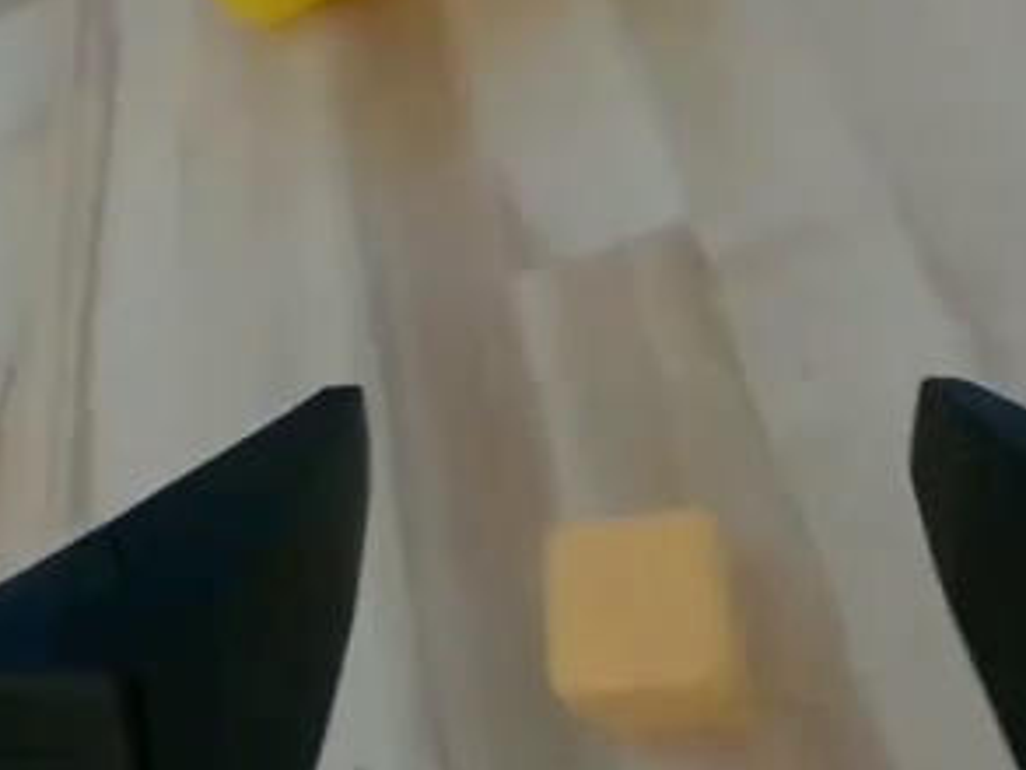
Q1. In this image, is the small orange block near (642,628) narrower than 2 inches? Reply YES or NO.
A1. YES.

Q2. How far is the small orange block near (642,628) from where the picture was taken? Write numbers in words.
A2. Seven inches.

